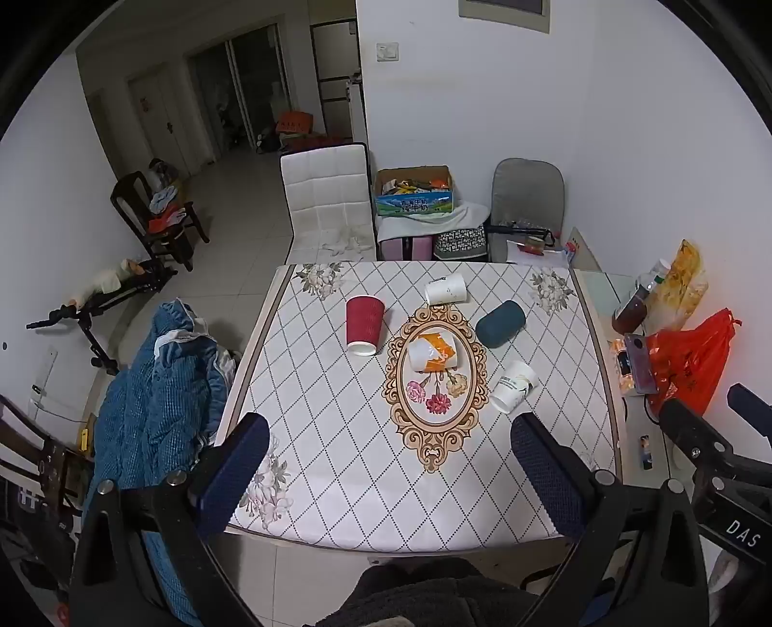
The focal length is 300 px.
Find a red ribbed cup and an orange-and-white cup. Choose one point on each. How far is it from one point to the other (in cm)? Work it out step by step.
Red ribbed cup: pixel (364, 324), depth ≈ 60.2 cm
Orange-and-white cup: pixel (431, 354), depth ≈ 55.1 cm
Gap in the image plane ≈ 14.2 cm
Depth gap = 60.2 - 55.1 = 5.1 cm
Total distance = √(gap in the image plane² + depth gap²) = √(14.2² + 5.1²) = 15.1 cm
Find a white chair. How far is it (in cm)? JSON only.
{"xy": [328, 202], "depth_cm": 121.8}
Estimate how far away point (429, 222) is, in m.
1.240
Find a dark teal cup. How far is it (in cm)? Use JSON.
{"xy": [500, 323], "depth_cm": 60.3}
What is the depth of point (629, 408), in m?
0.501
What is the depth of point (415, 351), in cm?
56.1
